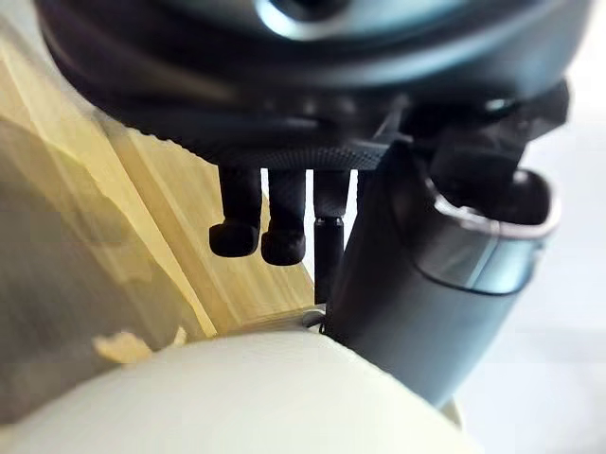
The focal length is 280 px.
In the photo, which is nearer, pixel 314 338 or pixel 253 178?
pixel 314 338

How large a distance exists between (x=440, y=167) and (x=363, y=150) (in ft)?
0.061

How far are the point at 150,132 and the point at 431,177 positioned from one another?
6.1 centimetres

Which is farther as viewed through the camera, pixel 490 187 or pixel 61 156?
pixel 61 156

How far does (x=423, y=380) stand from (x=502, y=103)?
0.180 ft

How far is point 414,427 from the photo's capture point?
0.048 metres

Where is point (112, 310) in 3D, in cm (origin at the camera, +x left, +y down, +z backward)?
(9.5, 3.4, -13.2)

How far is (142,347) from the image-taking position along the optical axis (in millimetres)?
142

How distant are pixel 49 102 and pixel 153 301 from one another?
126 mm

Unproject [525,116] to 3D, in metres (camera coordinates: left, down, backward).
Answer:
(-0.034, -0.020, -0.045)

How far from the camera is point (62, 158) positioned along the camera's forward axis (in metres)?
0.149

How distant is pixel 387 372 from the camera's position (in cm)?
6.1

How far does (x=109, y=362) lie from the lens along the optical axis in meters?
0.116

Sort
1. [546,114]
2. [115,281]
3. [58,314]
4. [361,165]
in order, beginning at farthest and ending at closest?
[115,281]
[58,314]
[361,165]
[546,114]

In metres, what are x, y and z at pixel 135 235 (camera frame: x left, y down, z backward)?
(0.097, -0.002, -0.154)

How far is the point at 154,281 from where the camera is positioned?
154mm

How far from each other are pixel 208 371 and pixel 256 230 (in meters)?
0.085

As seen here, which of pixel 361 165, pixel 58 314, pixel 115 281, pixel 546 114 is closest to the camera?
pixel 546 114

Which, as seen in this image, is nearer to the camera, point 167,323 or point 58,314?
point 58,314

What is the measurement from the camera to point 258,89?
0.045m

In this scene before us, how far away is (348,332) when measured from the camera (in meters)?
0.066

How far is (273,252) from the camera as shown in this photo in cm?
13.1

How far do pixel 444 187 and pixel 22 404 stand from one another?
4.93 inches
